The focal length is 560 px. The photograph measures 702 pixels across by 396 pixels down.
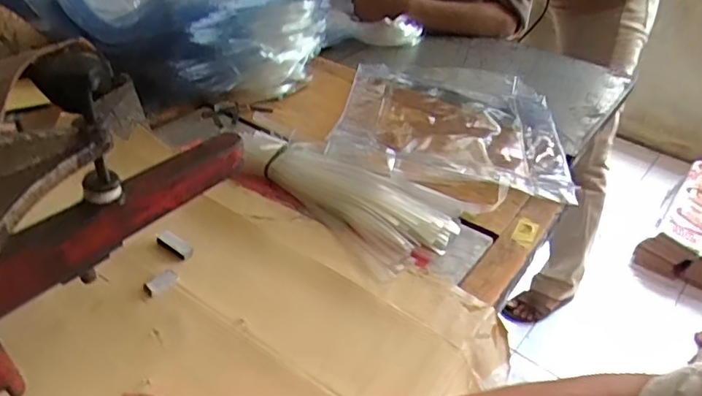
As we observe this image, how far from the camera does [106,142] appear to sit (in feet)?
1.187

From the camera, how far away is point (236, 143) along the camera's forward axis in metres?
0.482

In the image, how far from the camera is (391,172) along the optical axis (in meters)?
0.579

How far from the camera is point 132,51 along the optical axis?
744 mm

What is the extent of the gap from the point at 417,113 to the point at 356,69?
13.6 cm

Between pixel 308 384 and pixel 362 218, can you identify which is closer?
pixel 308 384

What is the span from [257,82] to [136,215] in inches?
14.31

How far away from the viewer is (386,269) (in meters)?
0.484

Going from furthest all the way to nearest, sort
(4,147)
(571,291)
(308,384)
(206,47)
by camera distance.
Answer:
(571,291)
(206,47)
(308,384)
(4,147)

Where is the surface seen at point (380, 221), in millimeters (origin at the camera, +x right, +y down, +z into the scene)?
(27, 21, 514)

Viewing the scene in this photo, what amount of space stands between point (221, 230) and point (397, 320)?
0.586 feet

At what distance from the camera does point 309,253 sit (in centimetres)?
48.8

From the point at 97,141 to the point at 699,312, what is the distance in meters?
1.992

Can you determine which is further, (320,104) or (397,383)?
(320,104)

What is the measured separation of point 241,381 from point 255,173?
0.775 ft

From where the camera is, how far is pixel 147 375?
388mm

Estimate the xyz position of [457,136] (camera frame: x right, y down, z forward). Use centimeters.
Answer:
(12.9, -7.5, 67.9)

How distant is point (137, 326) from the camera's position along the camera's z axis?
0.422 m

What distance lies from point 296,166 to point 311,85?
0.270 meters

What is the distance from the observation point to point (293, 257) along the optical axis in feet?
1.586

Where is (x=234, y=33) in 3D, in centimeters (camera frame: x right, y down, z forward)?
(-14.9, -21.1, 72.0)

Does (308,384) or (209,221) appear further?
(209,221)

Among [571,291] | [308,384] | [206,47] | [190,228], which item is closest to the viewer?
[308,384]
